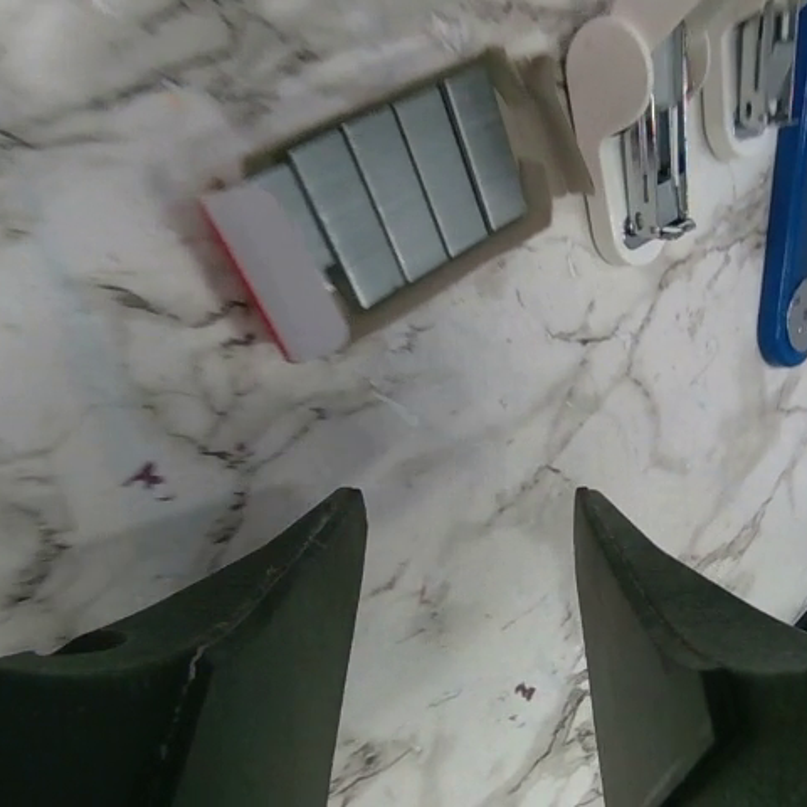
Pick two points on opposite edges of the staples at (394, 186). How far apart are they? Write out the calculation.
True span ~ 3.4 cm
Edges: (366, 116), (429, 270)
Span in the image = sqrt((429 - 366)**2 + (270 - 116)**2) = 166 px
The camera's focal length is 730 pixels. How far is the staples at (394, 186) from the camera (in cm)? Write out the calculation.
Depth = focal length * true span / span in the image = 730 * 3.4 / 166 = 15.0 cm
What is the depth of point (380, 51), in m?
0.152
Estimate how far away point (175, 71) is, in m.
0.128
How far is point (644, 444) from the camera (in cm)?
24.2
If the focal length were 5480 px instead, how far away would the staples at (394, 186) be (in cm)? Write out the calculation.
Depth = focal length * true span / span in the image = 5480 * 3.4 / 166 = 112.2 cm
